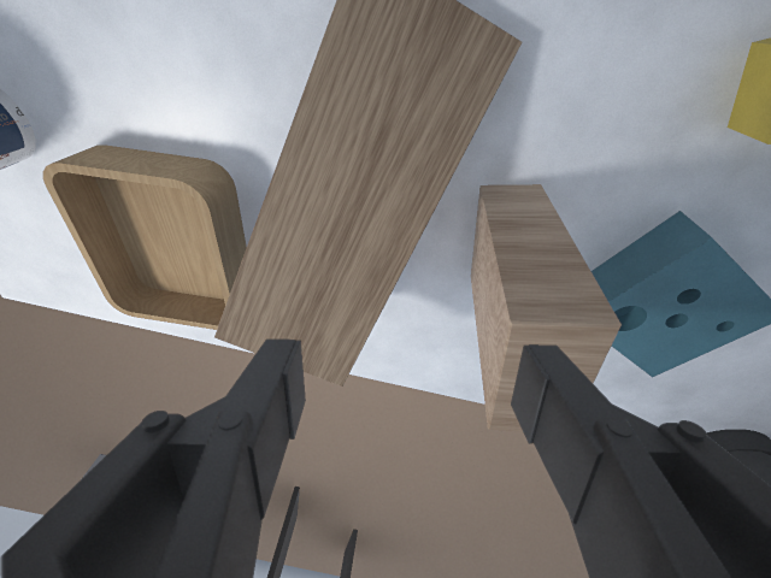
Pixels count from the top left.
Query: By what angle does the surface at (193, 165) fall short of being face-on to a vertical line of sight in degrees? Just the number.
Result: 90
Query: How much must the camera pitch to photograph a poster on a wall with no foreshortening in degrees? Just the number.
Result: 51
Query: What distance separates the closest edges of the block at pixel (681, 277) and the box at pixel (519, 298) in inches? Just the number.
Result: 1.5
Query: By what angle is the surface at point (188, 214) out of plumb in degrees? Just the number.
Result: 90
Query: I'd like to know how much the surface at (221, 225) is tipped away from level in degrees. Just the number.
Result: 90
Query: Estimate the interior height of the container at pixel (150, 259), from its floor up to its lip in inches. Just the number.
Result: 1.3
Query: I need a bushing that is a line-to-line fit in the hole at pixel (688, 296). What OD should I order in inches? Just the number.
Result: 0.5
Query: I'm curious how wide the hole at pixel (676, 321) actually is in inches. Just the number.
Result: 0.5
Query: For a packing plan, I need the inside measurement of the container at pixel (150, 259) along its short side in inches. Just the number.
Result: 4.1
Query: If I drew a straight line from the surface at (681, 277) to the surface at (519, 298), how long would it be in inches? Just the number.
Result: 6.2
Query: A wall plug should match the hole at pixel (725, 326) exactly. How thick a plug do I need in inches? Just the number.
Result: 0.4
